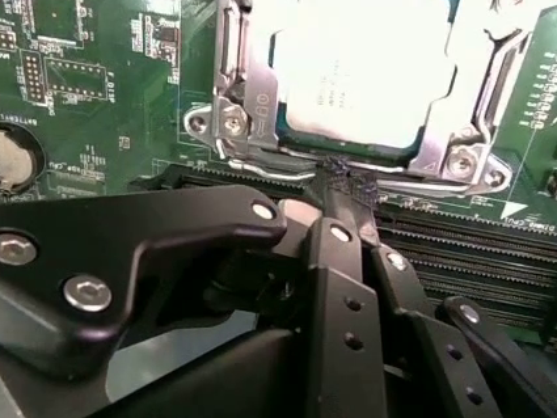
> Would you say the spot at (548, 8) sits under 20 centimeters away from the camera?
yes
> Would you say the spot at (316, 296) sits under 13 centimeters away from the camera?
yes
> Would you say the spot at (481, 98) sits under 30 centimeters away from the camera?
yes
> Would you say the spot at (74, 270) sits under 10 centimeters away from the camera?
yes
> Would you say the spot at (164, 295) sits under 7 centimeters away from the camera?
no
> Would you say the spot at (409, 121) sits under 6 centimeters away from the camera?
no
